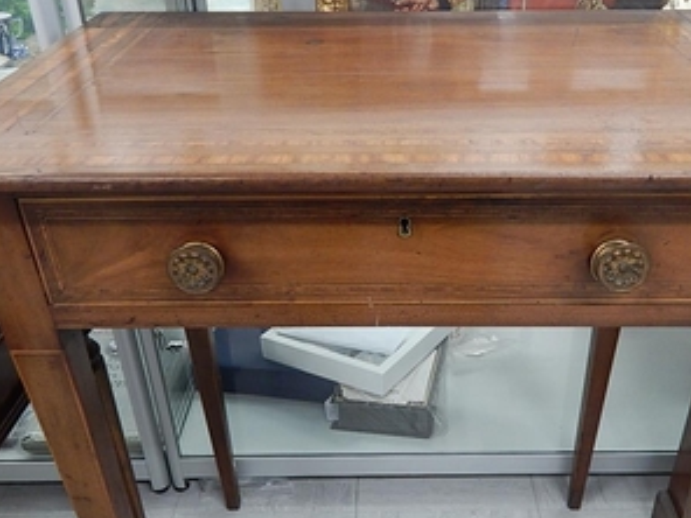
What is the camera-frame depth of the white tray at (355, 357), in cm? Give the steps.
Edge pixels: (260, 339), (445, 339)
Physical size across the line of sight ≈ 33.3 cm
Size in pixels = 445 − 260 = 185 px
Focal length ≈ 760 px
Depth = focal length × physical size ÷ size in pixels = 760 × 33.3 ÷ 185 = 136.8 cm
